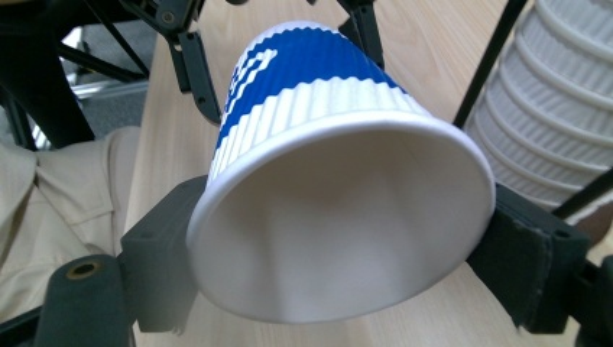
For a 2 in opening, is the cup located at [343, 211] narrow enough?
No
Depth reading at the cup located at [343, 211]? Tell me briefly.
3.7 in or so.
